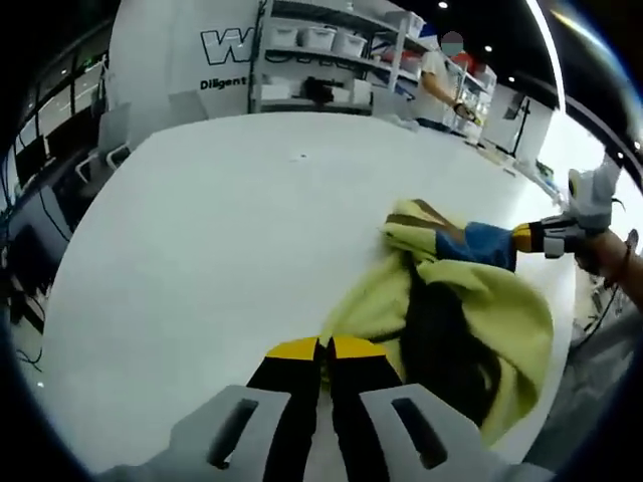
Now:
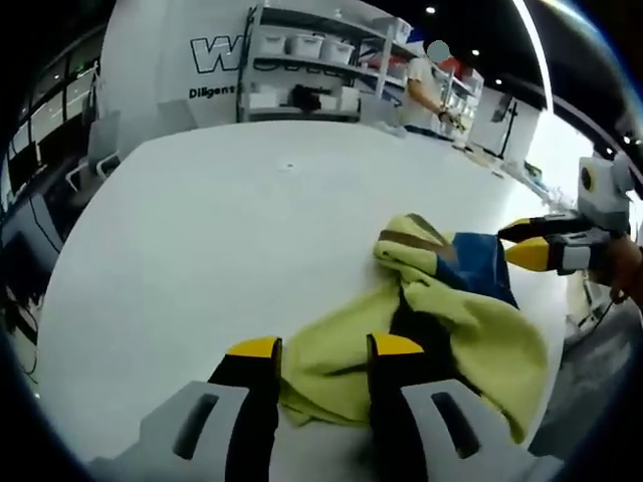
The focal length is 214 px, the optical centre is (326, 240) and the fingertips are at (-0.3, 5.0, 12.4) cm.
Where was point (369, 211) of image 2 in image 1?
[379, 200]
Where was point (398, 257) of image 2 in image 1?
[402, 238]
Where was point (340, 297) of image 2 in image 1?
[350, 280]
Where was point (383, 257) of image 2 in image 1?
[389, 238]
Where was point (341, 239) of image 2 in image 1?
[350, 225]
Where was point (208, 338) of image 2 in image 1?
[222, 327]
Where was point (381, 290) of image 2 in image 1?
[391, 268]
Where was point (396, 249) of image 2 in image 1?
[396, 229]
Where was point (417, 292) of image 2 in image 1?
[428, 267]
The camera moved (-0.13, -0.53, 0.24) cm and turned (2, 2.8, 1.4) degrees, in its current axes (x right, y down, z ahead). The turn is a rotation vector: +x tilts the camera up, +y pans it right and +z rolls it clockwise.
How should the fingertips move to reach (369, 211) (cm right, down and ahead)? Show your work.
Same point in image 1: (379, 200)
Lens distortion: small
With the camera's turn undone = (379, 200) rotated by (-2, -2.8, -1.4) degrees = (367, 207)
Parallax in y = 207 − 211 = -4 px, too small to triangulate
Depth by eye ≈ 31.7 cm
Right of the camera ≈ 6.5 cm
Down from the camera ≈ -4.5 cm
From the fingertips = (right, down, depth) − fingertips = (6.5, -4.5, 31.7) − (-0.3, 5.0, 12.4) = (6.8, -9.5, 19.3) cm
Would closing now pinch that exact spot? no
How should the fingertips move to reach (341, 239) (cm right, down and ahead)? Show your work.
Same point in image 1: (350, 225)
Lens distortion: small
With the camera's turn undone = (350, 225) rotated by (-2, -2.8, -1.4) degrees = (339, 232)
Parallax in y = 232 − 239 = -7 px, too small to triangulate
Depth by eye ≈ 25.5 cm
Right of the camera = (x − centre x) × depth / focal length = (341 − 326) × 25.5 / 214 = 1.8 cm
Down from the camera = (y − centre y) × depth / focal length = (239 − 240) × 25.5 / 214 = -0.1 cm
From the fingertips = (right, down, depth) − fingertips = (1.8, -0.1, 25.5) − (-0.3, 5.0, 12.4) = (2.1, -5.1, 13.1) cm
Would closing now pinch that exact spot? no
